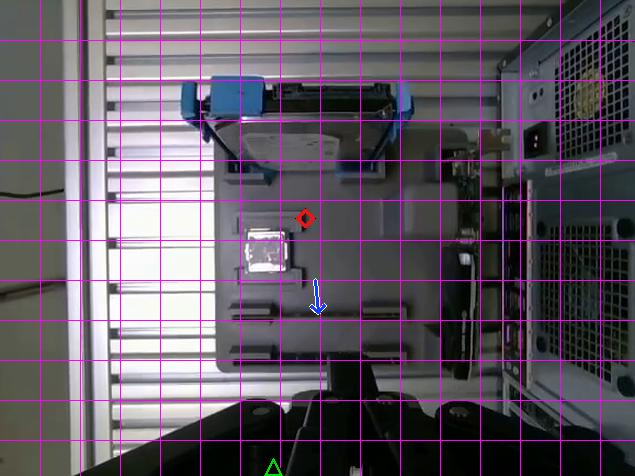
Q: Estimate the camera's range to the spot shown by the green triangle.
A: Around 103 millimetres
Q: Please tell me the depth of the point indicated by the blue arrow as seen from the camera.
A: Around 364 millimetres
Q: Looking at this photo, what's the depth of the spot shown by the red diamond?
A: Around 365 millimetres
